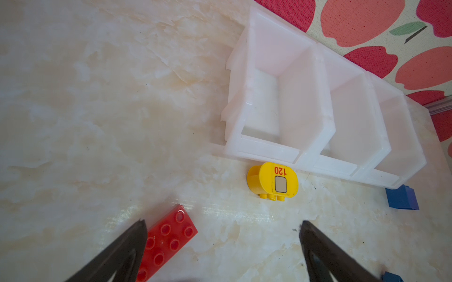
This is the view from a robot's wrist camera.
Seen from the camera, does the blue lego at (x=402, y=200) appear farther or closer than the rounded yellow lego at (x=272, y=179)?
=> farther
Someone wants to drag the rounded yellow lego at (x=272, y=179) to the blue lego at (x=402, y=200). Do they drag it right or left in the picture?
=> right
